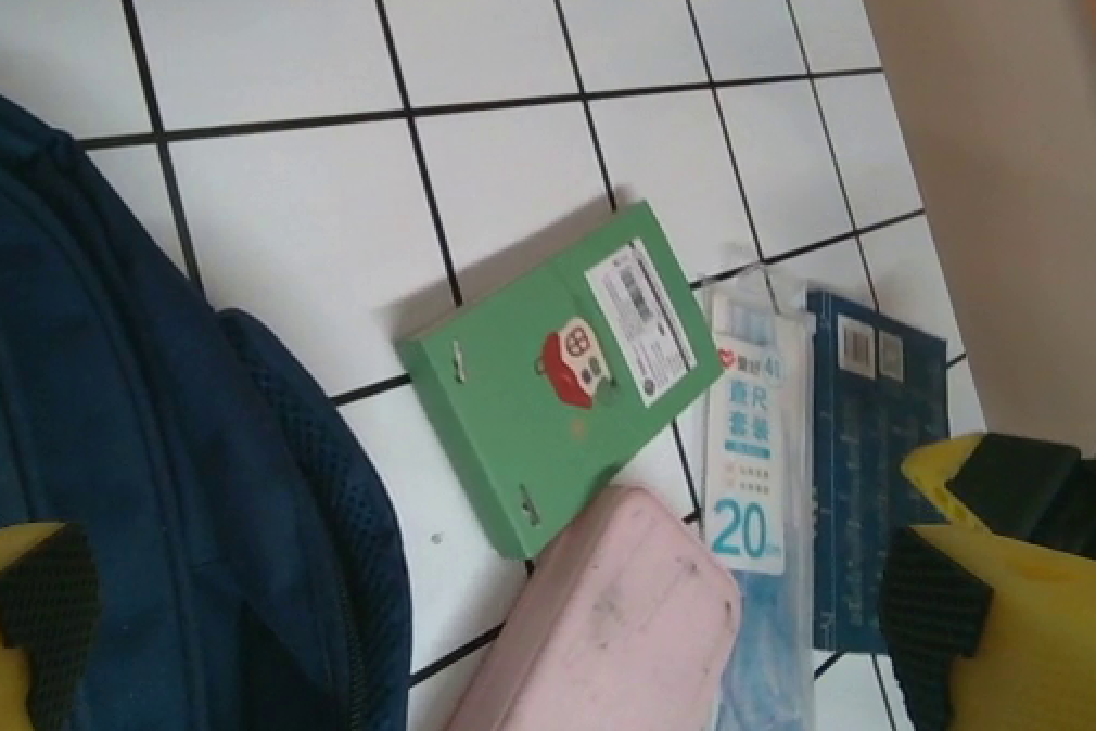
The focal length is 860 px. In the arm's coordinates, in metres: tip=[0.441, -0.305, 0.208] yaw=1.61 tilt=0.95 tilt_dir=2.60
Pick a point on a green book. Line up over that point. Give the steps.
Green book: at (558, 374)
Spot straight below the gripper: (72, 529)
Offset right in the image: about 0.168 m
Offset up in the image: about 0.057 m
Image right, in the arm's axes = (cos(yaw), sin(yaw)) = (cos(1.61), sin(1.61)) = (-0.039, 0.999)
Image up, in the arm's axes = (-sin(yaw), cos(yaw)) = (-0.999, -0.039)
Move = offset right * image right + offset up * image up = 0.168 * (-0.039, 0.999) + 0.057 * (-0.999, -0.039) = (-0.063, 0.166) m
New position = tip + move = (0.441, -0.305) + (-0.063, 0.166) = (0.378, -0.139) m
Length of the move = sqrt((-0.063)^2 + 0.166^2) = 0.178 m
Lined up to begin with (within 0.02 m)? 0.178 >= 0.02, so no
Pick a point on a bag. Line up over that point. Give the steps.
Bag: at (597, 677)
Spot straight below the gripper: (72, 529)
Offset right in the image: about 0.177 m
Offset up in the image: about -0.053 m
Image right, in the arm's axes = (cos(yaw), sin(yaw)) = (cos(1.61), sin(1.61)) = (-0.039, 0.999)
Image up, in the arm's axes = (-sin(yaw), cos(yaw)) = (-0.999, -0.039)
Move = offset right * image right + offset up * image up = 0.177 * (-0.039, 0.999) + (-0.053) * (-0.999, -0.039) = (0.046, 0.179) m
New position = tip + move = (0.441, -0.305) + (0.046, 0.179) = (0.487, -0.126) m
Length of the move = sqrt(0.046^2 + 0.179^2) = 0.185 m
Lined up to begin with (within 0.02 m)? 0.185 >= 0.02, so no
